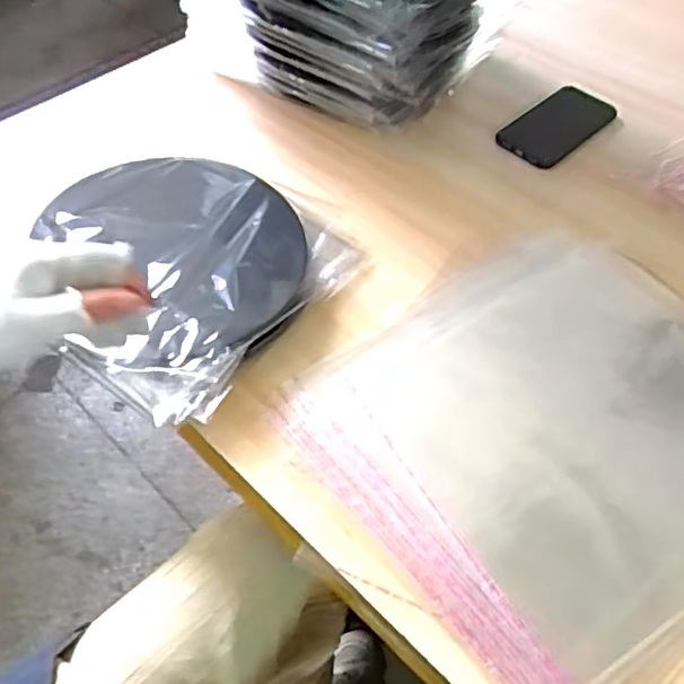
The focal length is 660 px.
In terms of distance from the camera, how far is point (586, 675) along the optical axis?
43.2 cm

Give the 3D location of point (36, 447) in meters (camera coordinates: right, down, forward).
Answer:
(-0.646, 0.223, 1.390)

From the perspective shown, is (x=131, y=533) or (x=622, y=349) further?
(x=131, y=533)

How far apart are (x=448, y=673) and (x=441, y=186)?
0.466 m

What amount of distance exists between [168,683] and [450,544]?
0.781 feet

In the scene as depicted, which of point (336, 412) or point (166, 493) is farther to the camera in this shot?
point (166, 493)

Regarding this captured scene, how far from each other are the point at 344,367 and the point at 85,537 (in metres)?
0.961

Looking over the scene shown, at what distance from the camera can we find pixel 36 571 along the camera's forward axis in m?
1.238

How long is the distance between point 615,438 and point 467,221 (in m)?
0.258

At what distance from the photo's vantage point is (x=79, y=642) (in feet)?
1.692

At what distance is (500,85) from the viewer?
0.800 metres

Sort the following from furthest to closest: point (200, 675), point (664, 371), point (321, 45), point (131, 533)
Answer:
point (131, 533) → point (321, 45) → point (664, 371) → point (200, 675)

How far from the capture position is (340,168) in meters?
0.728

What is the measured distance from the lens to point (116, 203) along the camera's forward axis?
62.6 centimetres

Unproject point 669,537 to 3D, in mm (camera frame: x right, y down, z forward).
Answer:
(247, 148, 495)

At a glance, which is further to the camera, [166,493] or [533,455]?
[166,493]

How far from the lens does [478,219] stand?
2.213ft

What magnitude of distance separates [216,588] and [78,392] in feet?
3.428

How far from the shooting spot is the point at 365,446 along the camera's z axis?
52.3 centimetres

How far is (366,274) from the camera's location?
0.625 meters

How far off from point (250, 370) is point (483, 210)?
0.999 feet

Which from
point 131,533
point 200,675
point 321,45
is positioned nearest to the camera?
point 200,675

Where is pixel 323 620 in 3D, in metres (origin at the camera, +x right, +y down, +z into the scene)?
(-0.018, 0.262, 0.619)
